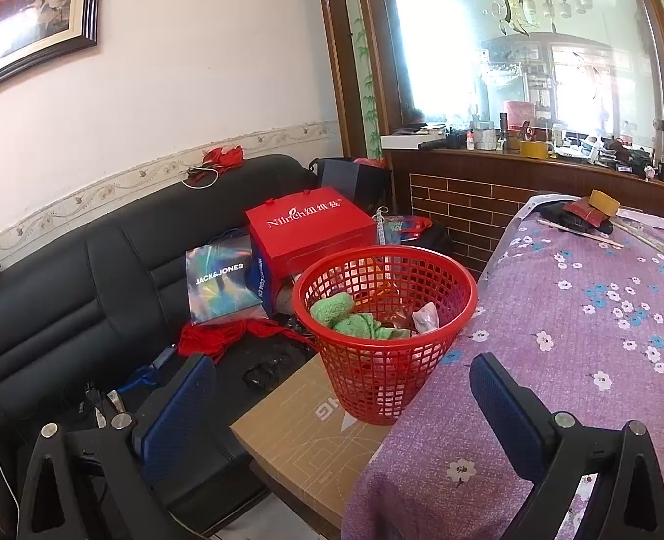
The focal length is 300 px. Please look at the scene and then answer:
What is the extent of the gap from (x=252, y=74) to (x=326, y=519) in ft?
5.320

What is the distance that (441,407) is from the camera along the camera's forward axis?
0.689 ft

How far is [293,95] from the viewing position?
4.613ft

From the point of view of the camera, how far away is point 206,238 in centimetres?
100.0

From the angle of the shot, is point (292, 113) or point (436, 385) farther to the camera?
point (292, 113)

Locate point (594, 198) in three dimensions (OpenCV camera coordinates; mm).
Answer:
(533, -145, 428)

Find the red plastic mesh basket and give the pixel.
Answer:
(385, 333)

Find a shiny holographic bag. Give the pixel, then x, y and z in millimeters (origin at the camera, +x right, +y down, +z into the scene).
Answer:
(223, 284), at (-324, 44, 857)

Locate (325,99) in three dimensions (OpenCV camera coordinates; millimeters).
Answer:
(-44, -981, 1548)

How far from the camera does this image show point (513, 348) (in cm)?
24.7

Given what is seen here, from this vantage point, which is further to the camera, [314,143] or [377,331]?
[314,143]

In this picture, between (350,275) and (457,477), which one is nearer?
(457,477)

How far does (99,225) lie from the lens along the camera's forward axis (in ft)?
2.626

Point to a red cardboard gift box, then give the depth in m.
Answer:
[311,235], 0.887 m

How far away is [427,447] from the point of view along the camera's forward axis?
0.591ft

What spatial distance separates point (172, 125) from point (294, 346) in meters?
1.024

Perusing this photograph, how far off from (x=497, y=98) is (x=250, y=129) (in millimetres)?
1128

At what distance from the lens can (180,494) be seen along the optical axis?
436 mm

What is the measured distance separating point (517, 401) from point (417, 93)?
1521 mm

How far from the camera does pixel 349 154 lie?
144.2 cm
